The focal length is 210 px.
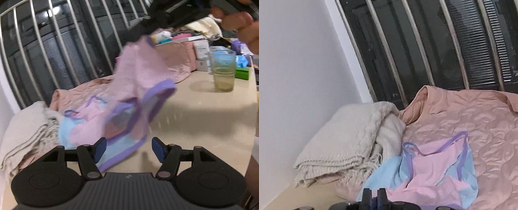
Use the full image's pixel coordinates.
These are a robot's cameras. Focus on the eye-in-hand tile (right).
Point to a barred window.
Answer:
[458, 25]

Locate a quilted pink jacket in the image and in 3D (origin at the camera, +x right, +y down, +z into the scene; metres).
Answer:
(514,160), at (0.268, 0.102, 0.369)

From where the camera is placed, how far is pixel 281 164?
586 millimetres

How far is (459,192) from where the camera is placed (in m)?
0.320

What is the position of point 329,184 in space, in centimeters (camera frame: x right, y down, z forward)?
(-16.3, 21.7, 52.7)

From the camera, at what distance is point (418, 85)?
863 mm

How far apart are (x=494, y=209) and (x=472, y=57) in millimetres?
611

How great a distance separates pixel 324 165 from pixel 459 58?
22.55 inches

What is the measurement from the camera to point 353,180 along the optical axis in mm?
473

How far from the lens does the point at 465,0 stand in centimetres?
68.7

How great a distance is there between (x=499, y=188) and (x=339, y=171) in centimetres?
39.0

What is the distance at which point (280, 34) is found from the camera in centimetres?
67.2

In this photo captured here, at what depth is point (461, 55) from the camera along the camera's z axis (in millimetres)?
703

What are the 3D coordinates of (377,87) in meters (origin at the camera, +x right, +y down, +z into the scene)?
(-0.048, -0.080, 0.936)

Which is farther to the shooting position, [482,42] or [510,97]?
[482,42]

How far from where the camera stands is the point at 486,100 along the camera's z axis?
701 millimetres

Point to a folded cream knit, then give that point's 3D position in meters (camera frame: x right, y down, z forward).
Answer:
[346, 148], at (-0.107, 0.111, 0.514)

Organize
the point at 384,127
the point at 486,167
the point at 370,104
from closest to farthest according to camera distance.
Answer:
the point at 486,167, the point at 384,127, the point at 370,104

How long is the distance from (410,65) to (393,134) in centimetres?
38.5
